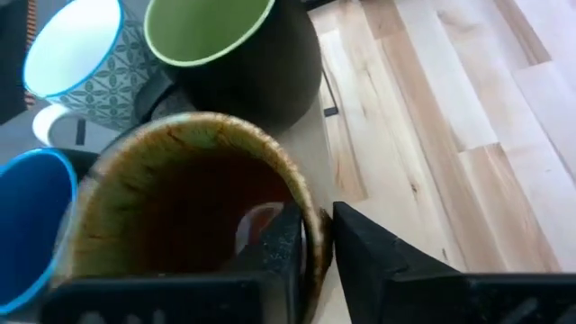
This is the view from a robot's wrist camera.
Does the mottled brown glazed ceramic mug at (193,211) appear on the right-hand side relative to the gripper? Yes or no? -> No.
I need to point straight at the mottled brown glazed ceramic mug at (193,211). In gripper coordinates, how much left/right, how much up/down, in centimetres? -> Move 6.4 cm to the left and 2.4 cm down.
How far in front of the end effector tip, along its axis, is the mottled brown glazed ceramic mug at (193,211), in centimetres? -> 4.5 cm ahead.
